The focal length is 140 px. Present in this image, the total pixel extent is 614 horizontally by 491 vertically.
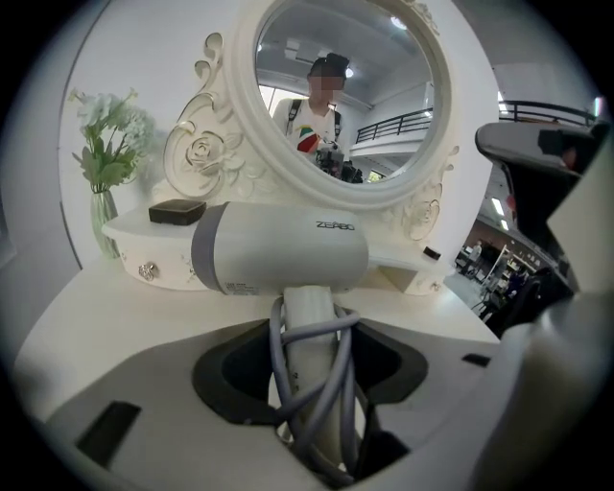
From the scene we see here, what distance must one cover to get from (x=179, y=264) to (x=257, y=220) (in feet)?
0.528

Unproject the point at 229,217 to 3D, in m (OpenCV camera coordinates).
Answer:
(-0.043, -0.017, 0.073)

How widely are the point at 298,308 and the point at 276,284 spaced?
1.9cm

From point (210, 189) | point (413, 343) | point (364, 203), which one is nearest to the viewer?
point (413, 343)

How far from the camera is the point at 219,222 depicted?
2.81 inches

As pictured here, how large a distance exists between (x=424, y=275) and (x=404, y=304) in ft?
0.266

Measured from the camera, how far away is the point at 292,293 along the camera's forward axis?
8.3 cm

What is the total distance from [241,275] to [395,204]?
35.5cm

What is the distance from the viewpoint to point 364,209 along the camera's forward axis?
0.289 m

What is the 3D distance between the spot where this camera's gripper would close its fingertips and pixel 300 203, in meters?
0.210

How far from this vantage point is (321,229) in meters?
0.085

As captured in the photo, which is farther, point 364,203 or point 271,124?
point 364,203

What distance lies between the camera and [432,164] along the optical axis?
25.9cm

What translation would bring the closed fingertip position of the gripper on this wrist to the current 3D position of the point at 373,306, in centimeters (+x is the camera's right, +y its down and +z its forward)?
(11.7, 6.0, 14.3)

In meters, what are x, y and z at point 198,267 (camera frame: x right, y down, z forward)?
(-0.064, 0.012, 0.072)

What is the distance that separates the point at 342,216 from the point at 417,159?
0.370 metres

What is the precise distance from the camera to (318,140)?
0.625 meters

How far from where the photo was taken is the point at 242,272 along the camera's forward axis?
0.244 feet

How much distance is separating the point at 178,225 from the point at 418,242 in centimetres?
55.9

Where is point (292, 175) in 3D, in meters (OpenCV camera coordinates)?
(-0.027, -0.120, 0.226)

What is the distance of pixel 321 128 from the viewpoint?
616mm

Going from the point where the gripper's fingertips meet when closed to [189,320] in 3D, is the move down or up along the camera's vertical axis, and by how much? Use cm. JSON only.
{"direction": "down", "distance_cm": 4.1}

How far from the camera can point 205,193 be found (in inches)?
8.33

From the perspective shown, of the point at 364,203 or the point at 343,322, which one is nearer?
the point at 343,322

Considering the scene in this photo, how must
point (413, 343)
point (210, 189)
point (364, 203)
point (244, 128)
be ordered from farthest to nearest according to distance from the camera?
point (364, 203), point (210, 189), point (244, 128), point (413, 343)

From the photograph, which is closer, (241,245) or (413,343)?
(413,343)

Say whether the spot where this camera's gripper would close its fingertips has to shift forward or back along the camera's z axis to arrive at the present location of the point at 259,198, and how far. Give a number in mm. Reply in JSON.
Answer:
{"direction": "forward", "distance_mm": 135}
